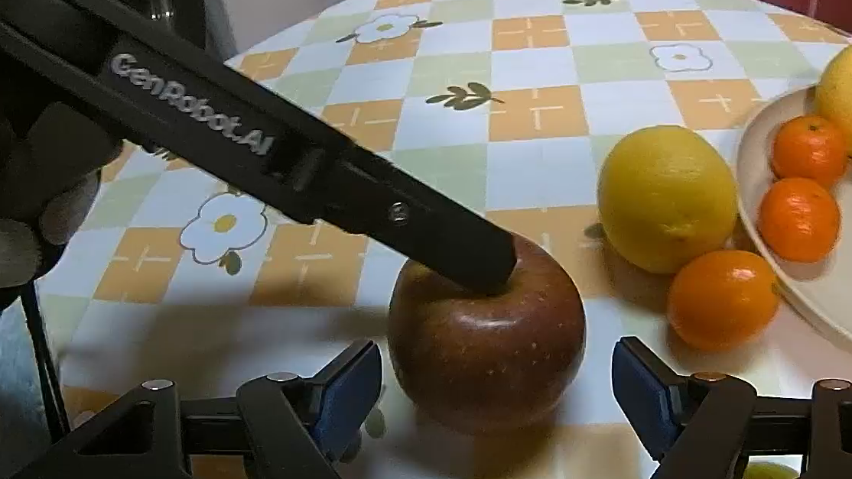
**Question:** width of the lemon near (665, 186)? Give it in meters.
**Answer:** 0.054m

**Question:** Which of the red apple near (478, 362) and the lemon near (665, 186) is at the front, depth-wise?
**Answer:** the red apple

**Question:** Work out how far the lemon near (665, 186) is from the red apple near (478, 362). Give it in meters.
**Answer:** 0.103m

